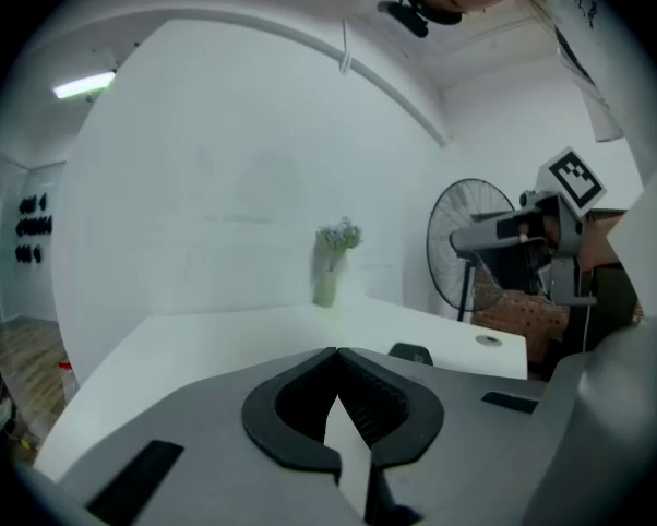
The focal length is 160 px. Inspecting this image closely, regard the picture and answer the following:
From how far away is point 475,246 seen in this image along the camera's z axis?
0.146 m

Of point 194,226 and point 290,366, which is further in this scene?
point 194,226

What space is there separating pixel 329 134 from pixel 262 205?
43.2cm

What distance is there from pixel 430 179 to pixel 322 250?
109.9 cm

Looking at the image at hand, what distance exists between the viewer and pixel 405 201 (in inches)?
34.77

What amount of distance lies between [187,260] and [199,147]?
34.0 cm

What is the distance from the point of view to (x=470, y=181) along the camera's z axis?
69.1 centimetres

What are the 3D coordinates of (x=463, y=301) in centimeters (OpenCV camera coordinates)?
(83.5, 23.8, 83.6)

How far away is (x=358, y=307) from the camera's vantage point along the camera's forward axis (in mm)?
574

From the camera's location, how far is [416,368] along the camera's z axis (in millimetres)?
67

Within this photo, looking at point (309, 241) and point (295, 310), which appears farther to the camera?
point (309, 241)

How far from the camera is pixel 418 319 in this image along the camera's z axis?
44.9 centimetres

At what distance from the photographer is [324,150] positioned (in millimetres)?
592

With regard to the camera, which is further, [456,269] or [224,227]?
[456,269]

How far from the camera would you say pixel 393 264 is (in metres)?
0.837

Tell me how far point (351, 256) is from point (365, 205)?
24.5 centimetres

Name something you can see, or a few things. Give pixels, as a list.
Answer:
- case (413,351)

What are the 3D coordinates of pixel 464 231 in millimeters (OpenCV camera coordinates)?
(157, -37, 158)
